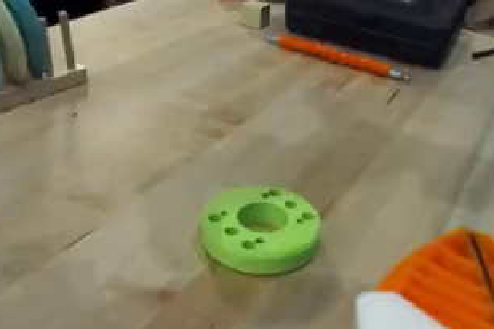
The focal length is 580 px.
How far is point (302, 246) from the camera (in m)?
0.412
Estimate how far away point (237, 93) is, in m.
0.643
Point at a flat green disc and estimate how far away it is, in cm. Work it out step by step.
Location: (259, 230)
Edges: (199, 230), (320, 230)
Size in pixels = 320 − 199 = 121 px
Physical size ≈ 8.7 cm
Distance = focal length × physical size / size in pixels = 580 × 8.7 / 121 = 41.7 cm
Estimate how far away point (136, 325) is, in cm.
35.9
